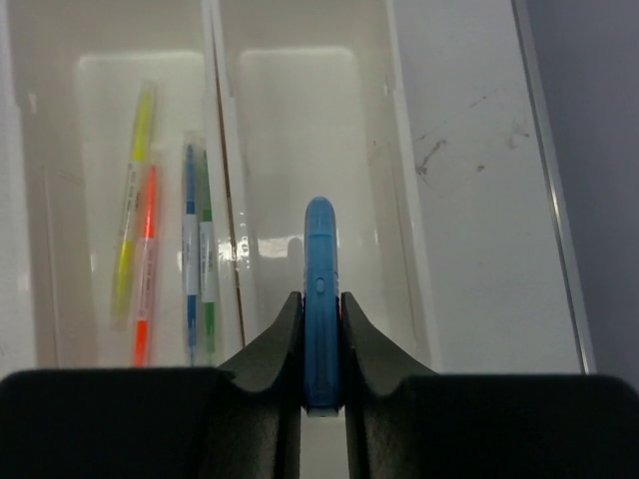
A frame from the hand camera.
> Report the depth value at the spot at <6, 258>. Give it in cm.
~23.0 centimeters
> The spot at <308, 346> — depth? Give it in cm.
~11.9 centimeters
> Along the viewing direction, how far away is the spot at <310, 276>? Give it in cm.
~13.8 centimeters
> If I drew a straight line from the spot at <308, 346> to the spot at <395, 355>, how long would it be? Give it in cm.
~3.6 centimeters
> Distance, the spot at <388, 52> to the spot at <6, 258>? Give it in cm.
~25.3 centimeters
